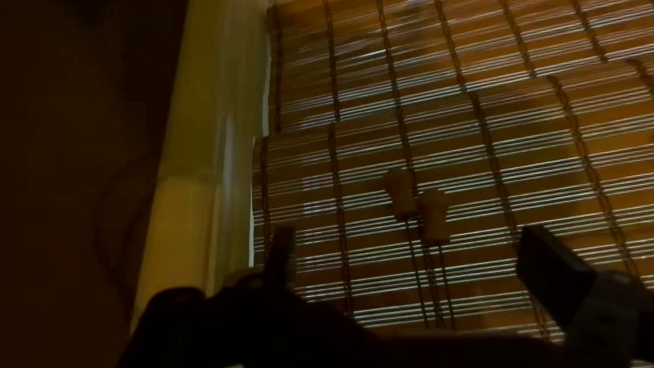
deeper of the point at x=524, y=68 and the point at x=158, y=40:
the point at x=158, y=40
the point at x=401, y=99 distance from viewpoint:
35.9 centimetres
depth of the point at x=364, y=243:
27.4 centimetres
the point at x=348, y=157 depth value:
30.3 centimetres
